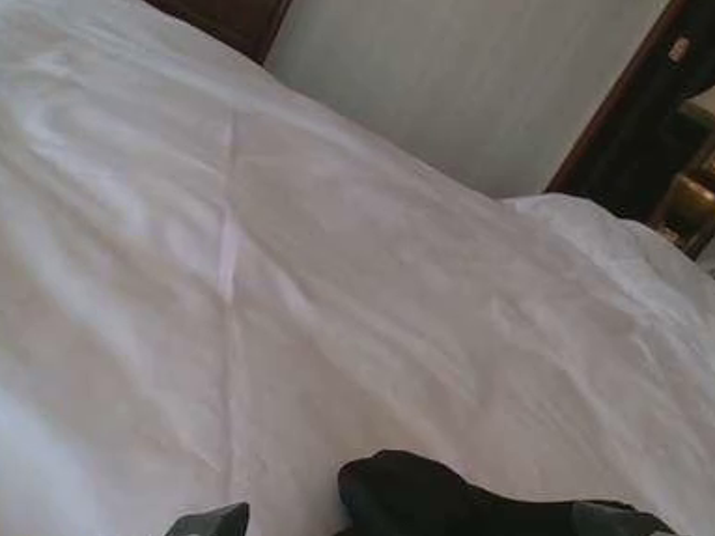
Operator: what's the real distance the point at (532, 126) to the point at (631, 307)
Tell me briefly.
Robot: The point at (532, 126) and the point at (631, 307) are 100.2in apart.
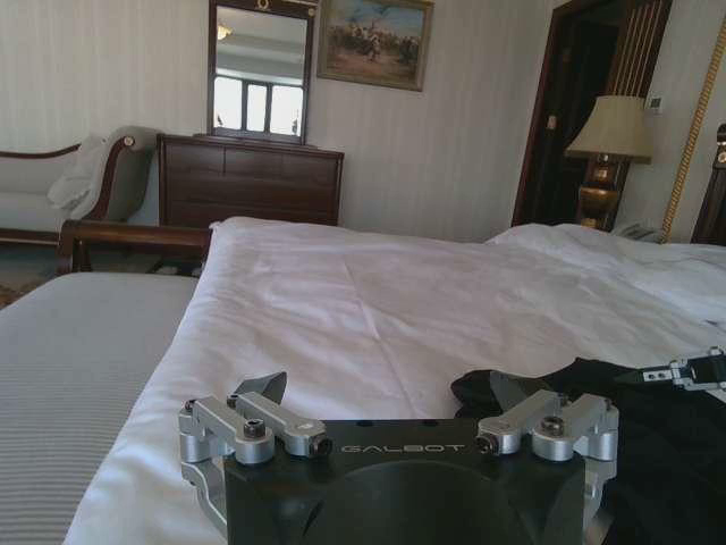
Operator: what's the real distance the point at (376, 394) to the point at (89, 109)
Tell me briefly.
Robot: The point at (376, 394) and the point at (89, 109) are 133.3in apart.
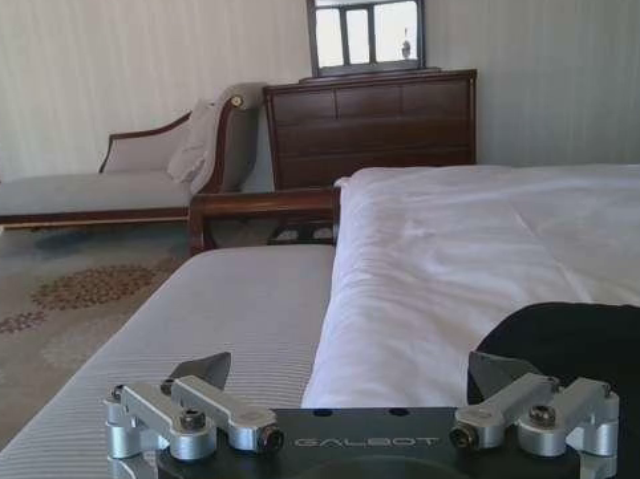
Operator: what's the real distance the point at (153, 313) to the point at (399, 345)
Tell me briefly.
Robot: The point at (153, 313) and the point at (399, 345) are 28.7in apart.
